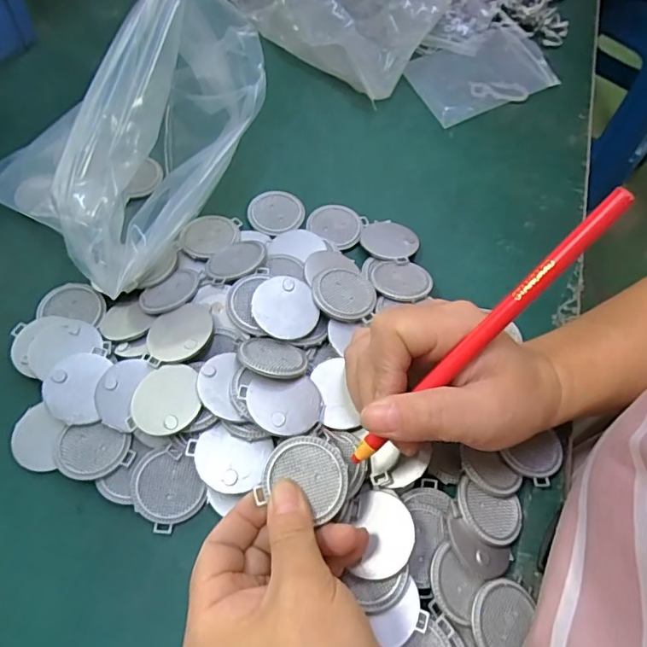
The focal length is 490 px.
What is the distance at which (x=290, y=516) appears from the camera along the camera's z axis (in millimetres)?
220

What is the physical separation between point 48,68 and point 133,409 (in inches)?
13.06

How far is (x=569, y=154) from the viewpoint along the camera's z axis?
410mm

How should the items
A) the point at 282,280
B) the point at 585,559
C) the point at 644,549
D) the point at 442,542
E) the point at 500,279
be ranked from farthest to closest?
the point at 500,279 > the point at 282,280 > the point at 442,542 > the point at 585,559 > the point at 644,549

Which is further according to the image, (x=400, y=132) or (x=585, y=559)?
(x=400, y=132)

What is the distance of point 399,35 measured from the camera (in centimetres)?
42.3

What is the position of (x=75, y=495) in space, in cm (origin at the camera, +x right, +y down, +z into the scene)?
(-13.4, 9.3, 26.7)

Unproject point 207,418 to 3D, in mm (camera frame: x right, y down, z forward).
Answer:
(-61, 50, 261)

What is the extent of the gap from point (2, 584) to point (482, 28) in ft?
1.825

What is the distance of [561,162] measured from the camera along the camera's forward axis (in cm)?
40.6

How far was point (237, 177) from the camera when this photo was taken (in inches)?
14.72

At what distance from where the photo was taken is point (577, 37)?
466 mm

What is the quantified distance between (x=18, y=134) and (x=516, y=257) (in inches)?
15.48

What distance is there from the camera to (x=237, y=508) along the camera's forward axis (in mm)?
234

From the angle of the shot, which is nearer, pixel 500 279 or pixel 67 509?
pixel 67 509

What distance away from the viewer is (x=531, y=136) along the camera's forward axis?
0.419 m

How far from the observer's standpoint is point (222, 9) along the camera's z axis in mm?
294

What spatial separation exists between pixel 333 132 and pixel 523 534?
0.322 metres

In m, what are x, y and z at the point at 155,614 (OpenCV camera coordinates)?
(-0.084, 0.146, 0.248)

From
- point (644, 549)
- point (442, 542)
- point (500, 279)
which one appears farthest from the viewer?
point (500, 279)

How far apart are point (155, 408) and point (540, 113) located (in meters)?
0.396

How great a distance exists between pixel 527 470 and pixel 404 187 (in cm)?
22.3

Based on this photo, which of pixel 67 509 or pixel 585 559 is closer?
pixel 585 559
